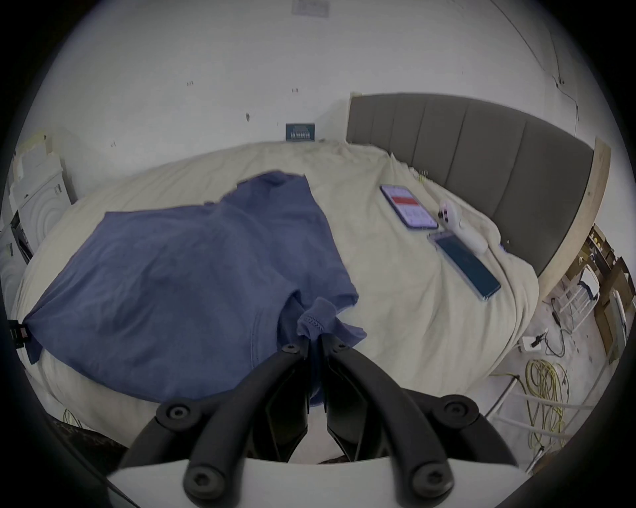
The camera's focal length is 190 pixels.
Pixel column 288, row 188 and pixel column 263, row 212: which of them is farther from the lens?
pixel column 288, row 188
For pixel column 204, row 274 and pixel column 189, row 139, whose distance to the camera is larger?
pixel column 189, row 139
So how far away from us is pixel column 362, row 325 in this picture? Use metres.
0.178 meters
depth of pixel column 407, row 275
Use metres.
0.229 meters
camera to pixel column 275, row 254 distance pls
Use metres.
0.226 meters
